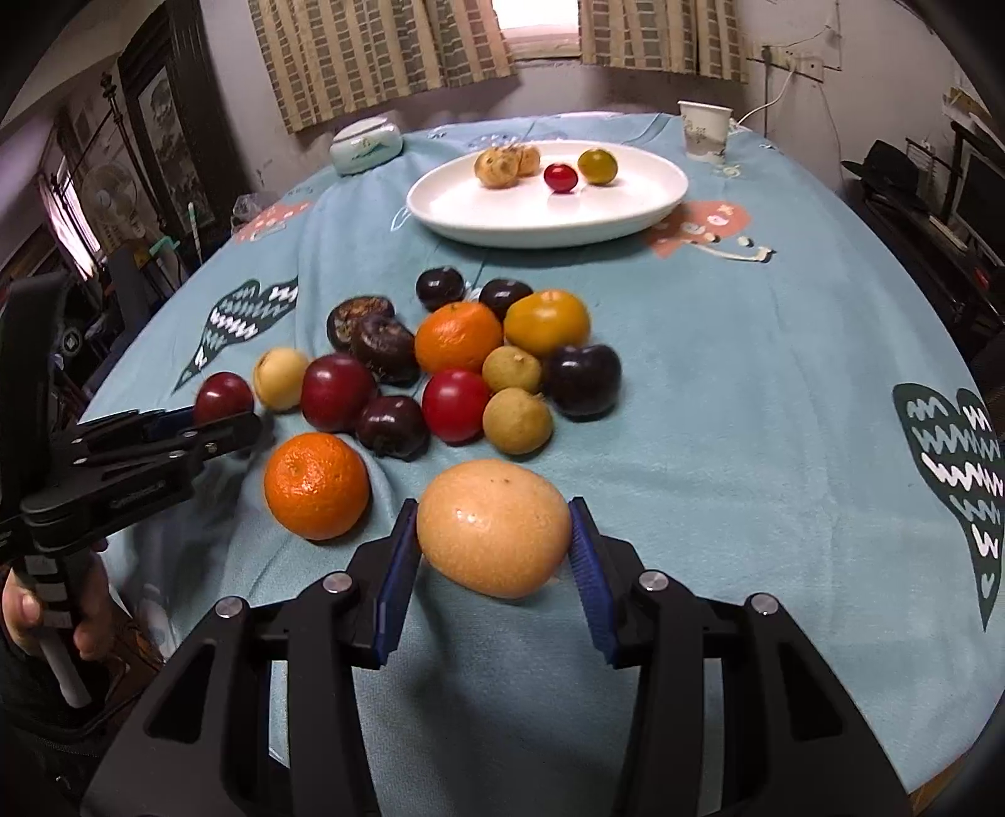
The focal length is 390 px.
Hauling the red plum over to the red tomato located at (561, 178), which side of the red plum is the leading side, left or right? right
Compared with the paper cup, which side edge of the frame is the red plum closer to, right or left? left
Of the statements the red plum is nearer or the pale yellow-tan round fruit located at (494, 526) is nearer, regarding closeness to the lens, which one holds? the pale yellow-tan round fruit is nearer
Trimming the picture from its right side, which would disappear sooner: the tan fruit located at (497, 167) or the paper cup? the paper cup
